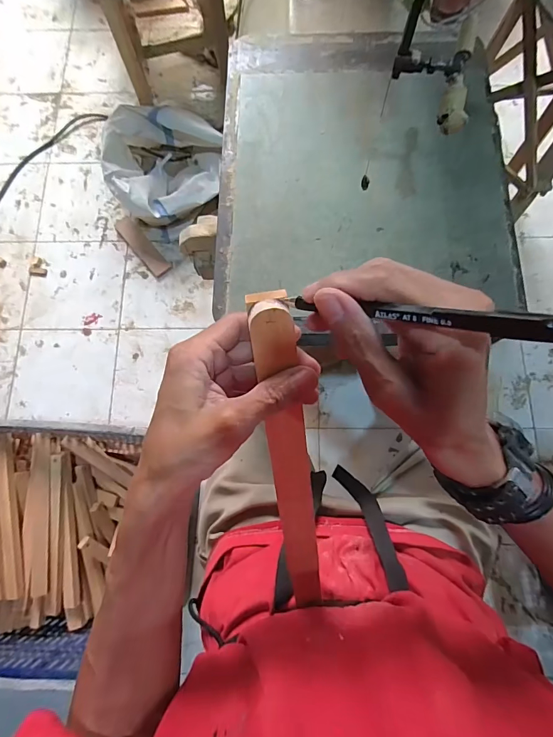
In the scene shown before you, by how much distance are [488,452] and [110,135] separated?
132.7 cm

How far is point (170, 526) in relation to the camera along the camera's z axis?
0.784 feet

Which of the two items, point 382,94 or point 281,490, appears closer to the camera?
point 281,490

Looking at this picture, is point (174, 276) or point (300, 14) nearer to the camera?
point (300, 14)

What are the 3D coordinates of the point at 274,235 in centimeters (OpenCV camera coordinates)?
(-0.3, -16.6, 48.4)

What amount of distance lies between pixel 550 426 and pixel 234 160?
1076mm

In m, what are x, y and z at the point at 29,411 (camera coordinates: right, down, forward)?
(-0.722, 0.125, 1.130)

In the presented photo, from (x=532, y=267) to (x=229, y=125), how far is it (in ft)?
3.667

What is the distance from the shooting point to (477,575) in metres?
0.474

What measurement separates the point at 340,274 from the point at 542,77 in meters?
0.918

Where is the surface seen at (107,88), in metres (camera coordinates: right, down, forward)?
(-0.614, -1.020, 1.409)

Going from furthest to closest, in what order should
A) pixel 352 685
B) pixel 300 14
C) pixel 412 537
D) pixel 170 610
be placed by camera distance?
pixel 300 14, pixel 412 537, pixel 170 610, pixel 352 685

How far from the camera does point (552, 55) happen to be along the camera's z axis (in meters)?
0.875

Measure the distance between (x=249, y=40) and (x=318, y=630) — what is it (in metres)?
0.746

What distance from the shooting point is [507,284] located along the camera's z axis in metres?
0.454

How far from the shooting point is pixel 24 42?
1.467 m

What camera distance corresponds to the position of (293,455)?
10.24 inches

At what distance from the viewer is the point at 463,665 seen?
0.889 ft

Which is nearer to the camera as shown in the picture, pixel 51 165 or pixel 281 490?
pixel 281 490

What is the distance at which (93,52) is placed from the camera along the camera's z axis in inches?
56.68

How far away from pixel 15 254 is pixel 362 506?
52.70 inches

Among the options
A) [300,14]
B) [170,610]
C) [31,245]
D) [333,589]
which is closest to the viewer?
[170,610]

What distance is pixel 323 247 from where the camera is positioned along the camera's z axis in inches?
18.74
